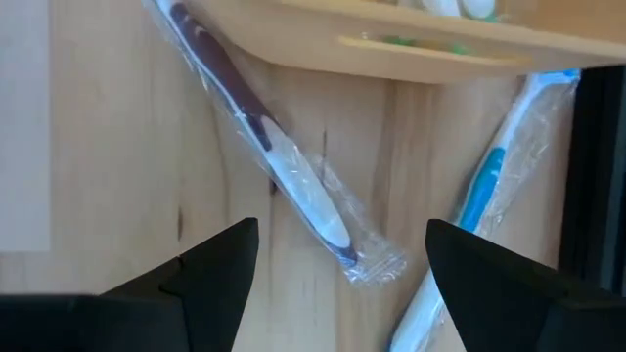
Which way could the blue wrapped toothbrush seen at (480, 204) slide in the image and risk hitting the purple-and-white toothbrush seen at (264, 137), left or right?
left
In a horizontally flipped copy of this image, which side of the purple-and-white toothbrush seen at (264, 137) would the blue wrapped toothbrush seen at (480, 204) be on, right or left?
left
